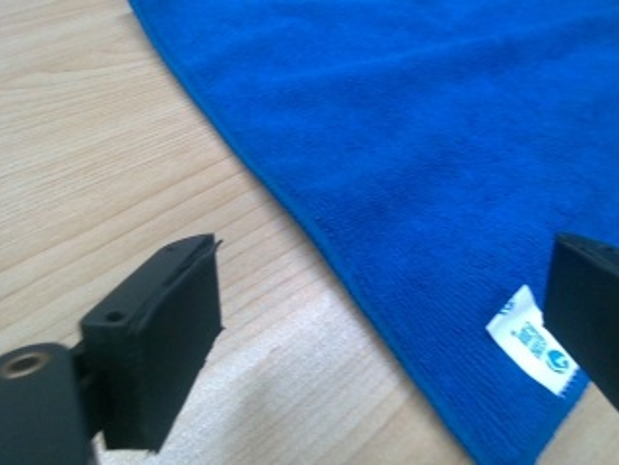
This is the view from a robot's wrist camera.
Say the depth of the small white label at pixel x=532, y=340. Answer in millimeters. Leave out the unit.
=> 140
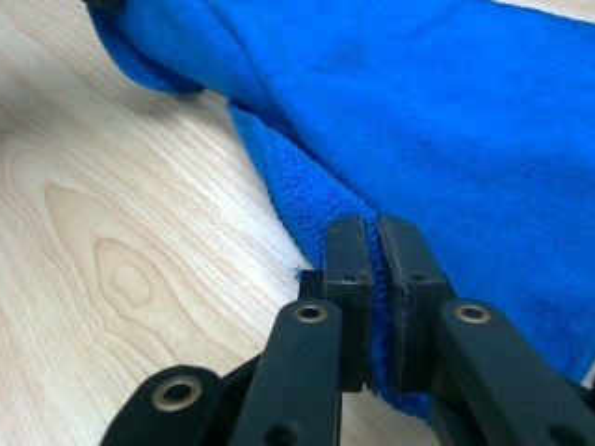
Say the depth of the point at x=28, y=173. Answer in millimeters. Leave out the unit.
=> 228
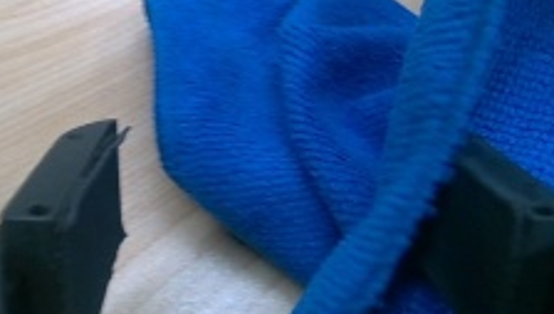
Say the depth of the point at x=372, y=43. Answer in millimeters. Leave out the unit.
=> 164
